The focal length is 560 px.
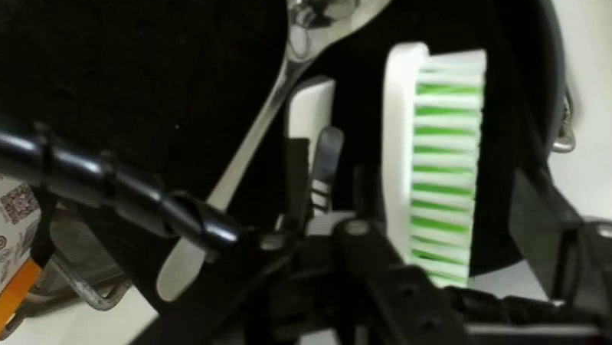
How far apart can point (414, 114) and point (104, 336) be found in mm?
379

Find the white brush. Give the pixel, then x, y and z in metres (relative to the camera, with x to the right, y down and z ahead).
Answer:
(397, 151), at (0.027, -0.006, 0.164)

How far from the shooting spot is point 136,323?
0.447 meters

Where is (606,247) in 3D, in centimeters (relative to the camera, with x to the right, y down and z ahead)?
(6.3, 1.6, 11.6)

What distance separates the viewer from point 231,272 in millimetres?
110

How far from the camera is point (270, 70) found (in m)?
0.194

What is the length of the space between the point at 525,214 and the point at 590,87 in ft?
0.558

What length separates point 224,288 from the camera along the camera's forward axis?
4.14 inches

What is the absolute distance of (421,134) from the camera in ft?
0.536

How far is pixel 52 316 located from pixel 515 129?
39.1 centimetres

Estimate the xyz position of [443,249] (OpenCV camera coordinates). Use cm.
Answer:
(4.2, 2.3, 17.0)

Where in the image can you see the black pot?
(543, 21)

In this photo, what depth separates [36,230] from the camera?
1.133 feet

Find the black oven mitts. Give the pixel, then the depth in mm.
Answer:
(102,42), 192 mm

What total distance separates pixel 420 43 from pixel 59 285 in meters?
0.336

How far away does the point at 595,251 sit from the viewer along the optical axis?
11.4 cm

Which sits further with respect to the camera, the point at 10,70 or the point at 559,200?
the point at 10,70

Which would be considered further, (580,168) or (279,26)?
(580,168)

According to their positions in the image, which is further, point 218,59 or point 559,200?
point 218,59

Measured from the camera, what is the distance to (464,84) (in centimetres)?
15.8
